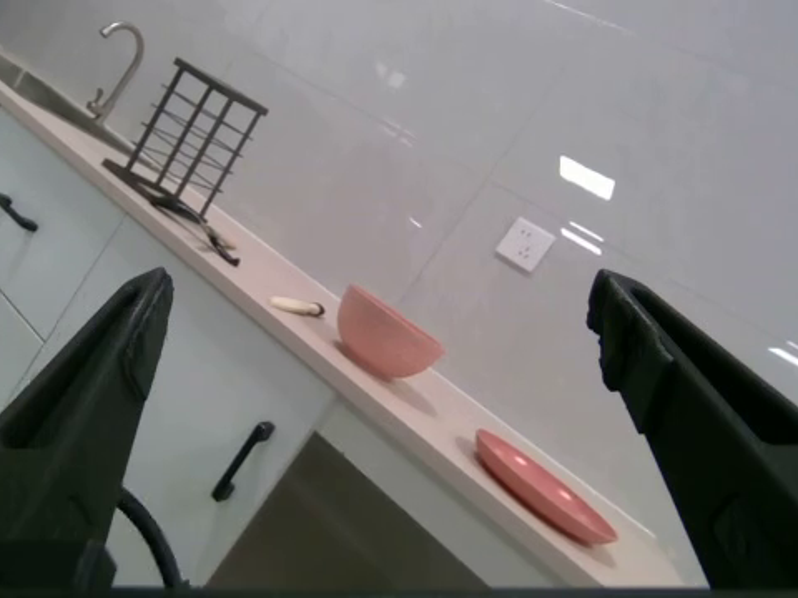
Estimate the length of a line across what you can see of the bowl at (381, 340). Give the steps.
Actual size ≈ 12.4 cm
Edge pixels: (338, 310), (423, 371)
Size in the image = √((423 − 338)² + (371 − 310)²) = 105 px
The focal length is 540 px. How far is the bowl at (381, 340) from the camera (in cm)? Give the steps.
Depth = focal length × actual size / size in the image = 540 × 12.4 / 105 = 63.8 cm
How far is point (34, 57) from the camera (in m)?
1.823
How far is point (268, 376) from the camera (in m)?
0.590
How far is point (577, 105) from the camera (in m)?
1.083
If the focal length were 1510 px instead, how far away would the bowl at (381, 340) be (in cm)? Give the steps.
Depth = focal length × actual size / size in the image = 1510 × 12.4 / 105 = 178.3 cm
